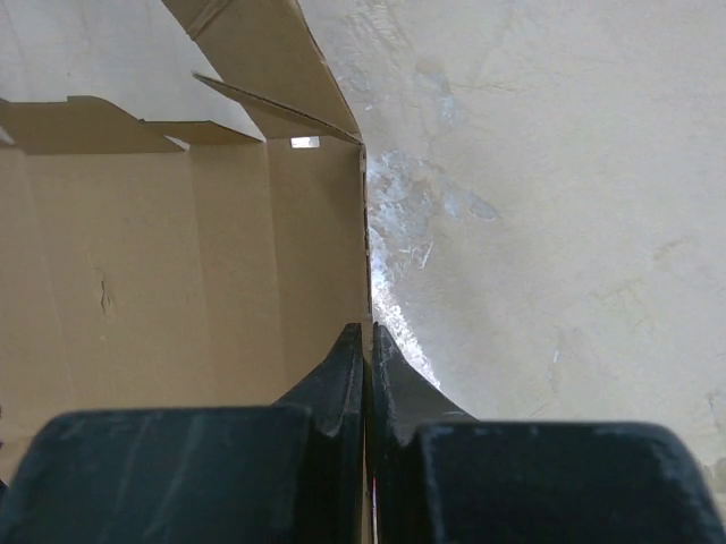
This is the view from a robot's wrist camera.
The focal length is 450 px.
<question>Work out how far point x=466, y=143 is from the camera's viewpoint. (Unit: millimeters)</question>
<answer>roughly 321 millimetres</answer>
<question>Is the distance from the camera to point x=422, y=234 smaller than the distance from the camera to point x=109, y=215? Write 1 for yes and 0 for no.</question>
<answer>0</answer>
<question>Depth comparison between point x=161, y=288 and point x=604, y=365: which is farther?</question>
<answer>point x=604, y=365</answer>
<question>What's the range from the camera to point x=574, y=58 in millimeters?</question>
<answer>roughly 335 millimetres</answer>
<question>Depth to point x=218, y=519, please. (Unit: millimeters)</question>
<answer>roughly 29 millimetres</answer>
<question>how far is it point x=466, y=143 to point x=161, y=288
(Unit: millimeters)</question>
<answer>roughly 227 millimetres</answer>
